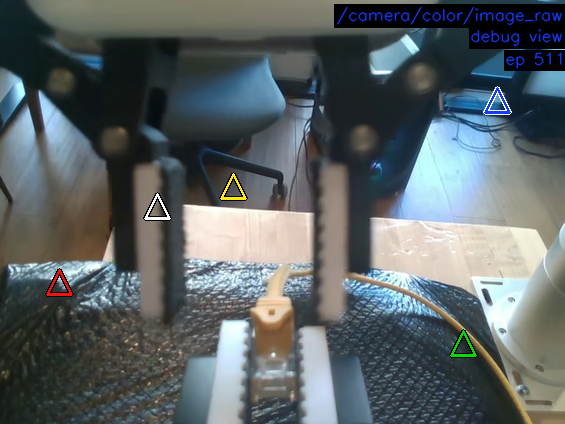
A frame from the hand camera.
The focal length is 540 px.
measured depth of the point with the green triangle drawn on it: 0.54 m.
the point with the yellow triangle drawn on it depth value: 1.92 m.
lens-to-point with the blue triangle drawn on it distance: 2.60 m.
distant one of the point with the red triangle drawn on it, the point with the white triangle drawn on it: The point with the red triangle drawn on it.
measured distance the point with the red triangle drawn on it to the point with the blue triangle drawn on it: 2.49 m.
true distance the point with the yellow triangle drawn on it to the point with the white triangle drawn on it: 1.79 m.
